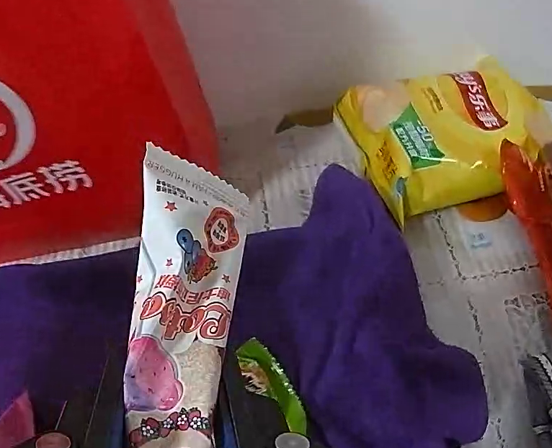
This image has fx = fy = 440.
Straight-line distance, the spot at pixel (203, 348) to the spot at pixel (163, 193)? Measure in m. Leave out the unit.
0.042
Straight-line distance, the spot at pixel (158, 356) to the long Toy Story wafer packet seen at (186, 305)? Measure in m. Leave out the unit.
0.014
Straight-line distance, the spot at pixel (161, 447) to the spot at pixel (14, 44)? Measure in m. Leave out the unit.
0.183
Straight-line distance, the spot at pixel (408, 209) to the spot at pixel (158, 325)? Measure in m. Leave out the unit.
0.220
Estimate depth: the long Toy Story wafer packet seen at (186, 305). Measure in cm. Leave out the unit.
10.2
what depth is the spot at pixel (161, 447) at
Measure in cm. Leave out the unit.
8.4
